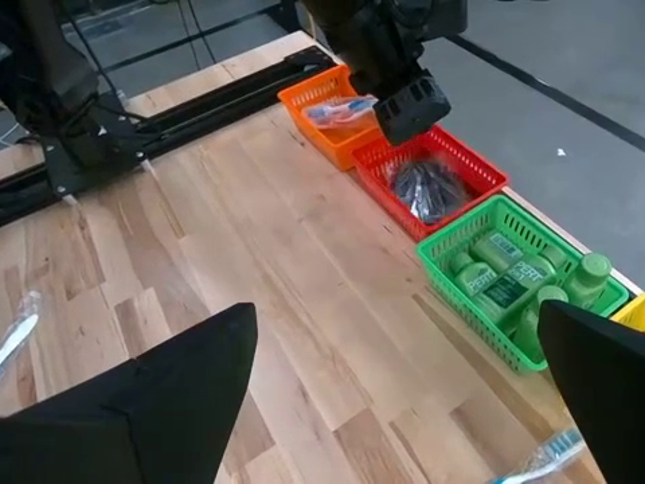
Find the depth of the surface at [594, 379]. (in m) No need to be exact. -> 0.08
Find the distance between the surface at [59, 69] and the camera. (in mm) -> 511
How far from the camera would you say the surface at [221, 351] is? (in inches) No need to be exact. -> 3
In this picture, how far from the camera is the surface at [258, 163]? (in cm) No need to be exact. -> 60
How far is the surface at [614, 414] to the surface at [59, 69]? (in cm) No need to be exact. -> 60
